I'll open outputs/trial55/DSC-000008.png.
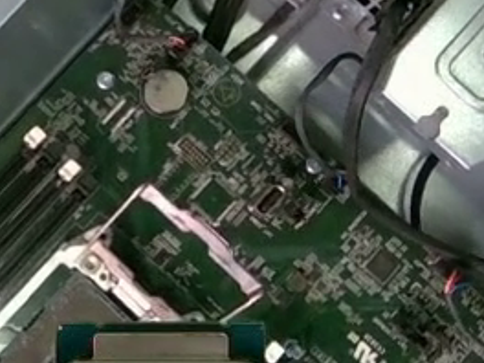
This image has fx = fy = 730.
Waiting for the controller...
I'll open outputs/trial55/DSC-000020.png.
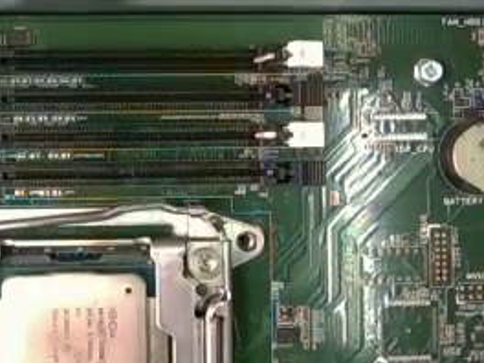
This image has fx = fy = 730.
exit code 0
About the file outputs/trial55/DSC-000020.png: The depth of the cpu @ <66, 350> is 0.188 meters.
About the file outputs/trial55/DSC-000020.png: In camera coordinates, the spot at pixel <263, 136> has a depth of 0.200 meters.
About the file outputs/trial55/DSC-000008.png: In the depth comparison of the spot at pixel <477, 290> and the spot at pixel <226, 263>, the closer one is the spot at pixel <226, 263>.
